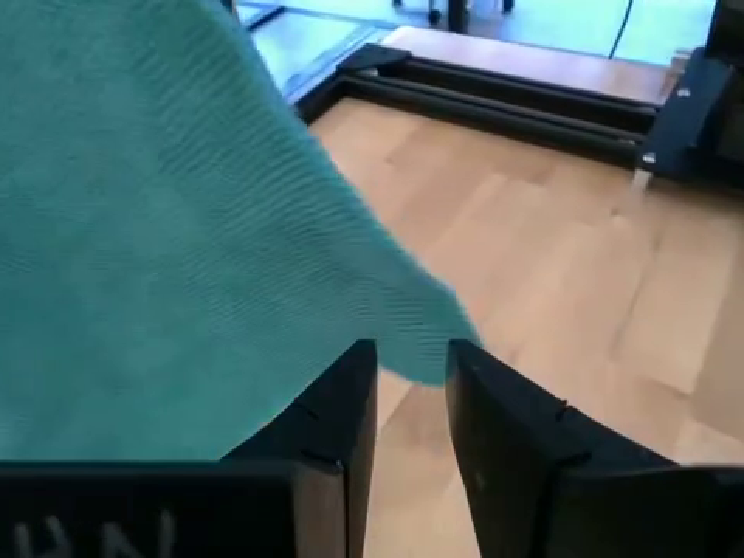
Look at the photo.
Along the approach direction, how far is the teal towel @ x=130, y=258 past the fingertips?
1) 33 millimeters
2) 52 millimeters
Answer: 1
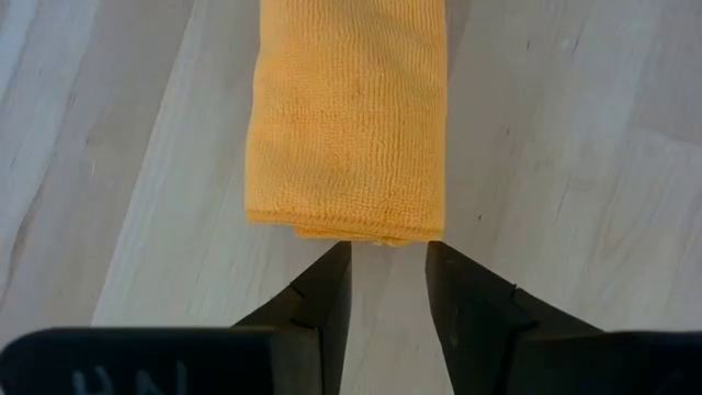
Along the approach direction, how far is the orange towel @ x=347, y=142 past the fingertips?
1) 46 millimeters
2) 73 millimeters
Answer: 1
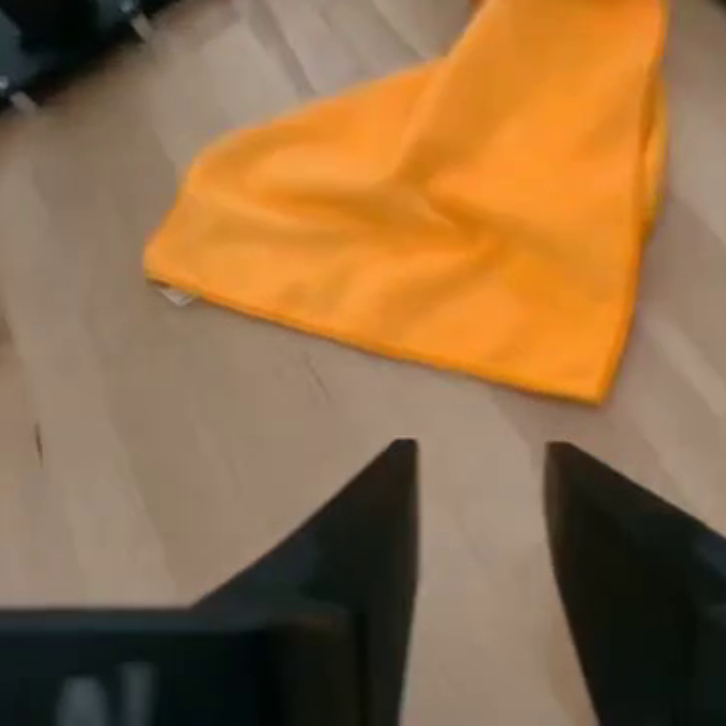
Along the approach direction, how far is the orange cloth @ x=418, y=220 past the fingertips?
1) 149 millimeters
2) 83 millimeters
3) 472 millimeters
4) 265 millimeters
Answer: 4
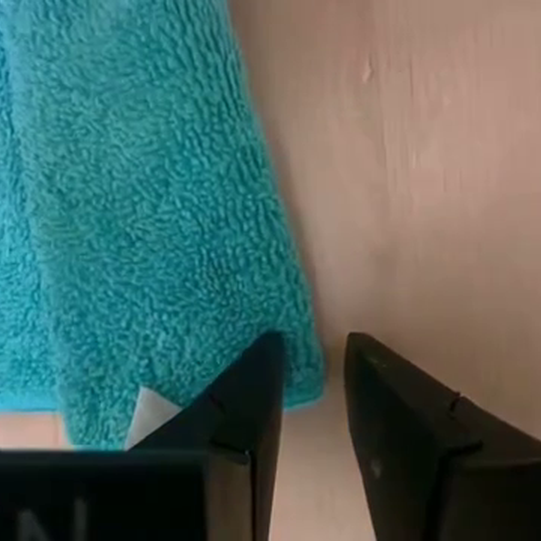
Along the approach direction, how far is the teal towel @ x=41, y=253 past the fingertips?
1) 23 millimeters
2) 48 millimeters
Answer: 1
